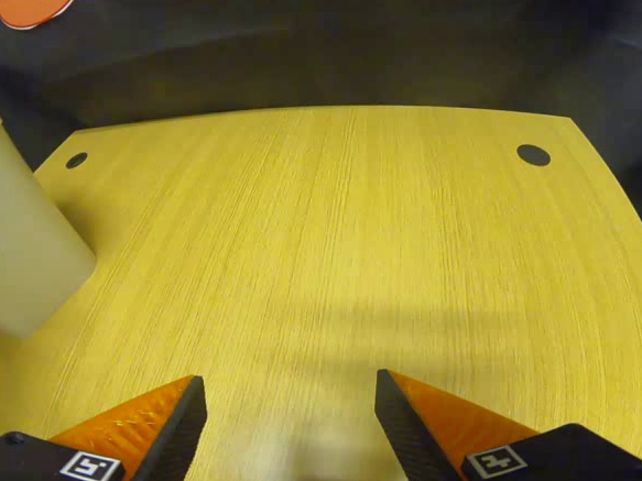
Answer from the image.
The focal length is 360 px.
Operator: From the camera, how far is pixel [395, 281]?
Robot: 341 millimeters
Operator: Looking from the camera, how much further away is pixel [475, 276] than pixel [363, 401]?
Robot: 68 millimeters
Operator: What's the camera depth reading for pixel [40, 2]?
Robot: 340 millimeters
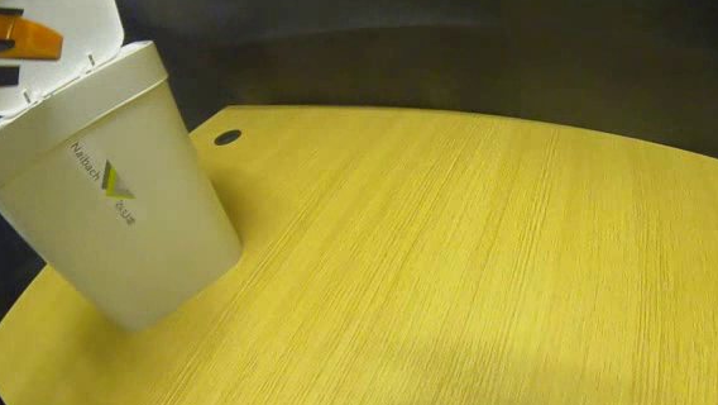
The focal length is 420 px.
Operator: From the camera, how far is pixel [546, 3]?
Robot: 420 millimeters
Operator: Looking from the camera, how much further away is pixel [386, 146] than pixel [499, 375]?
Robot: 308 millimeters
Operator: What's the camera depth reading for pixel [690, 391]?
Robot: 206 millimeters
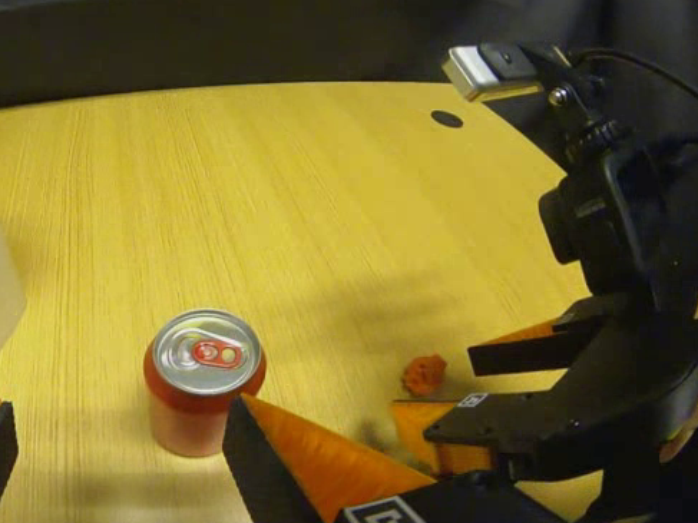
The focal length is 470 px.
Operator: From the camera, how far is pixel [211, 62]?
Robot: 532 millimeters
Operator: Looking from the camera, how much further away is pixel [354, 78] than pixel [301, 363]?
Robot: 339 millimeters
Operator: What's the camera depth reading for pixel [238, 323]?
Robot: 210 millimeters
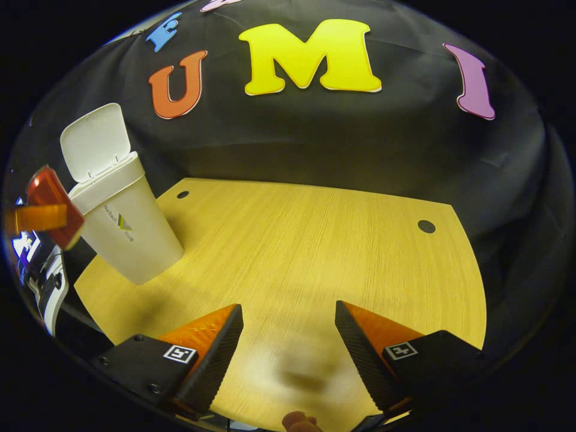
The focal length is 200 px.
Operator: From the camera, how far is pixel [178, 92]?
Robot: 462 millimeters
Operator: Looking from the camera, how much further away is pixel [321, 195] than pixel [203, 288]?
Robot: 229 millimeters
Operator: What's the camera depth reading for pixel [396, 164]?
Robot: 454 millimeters
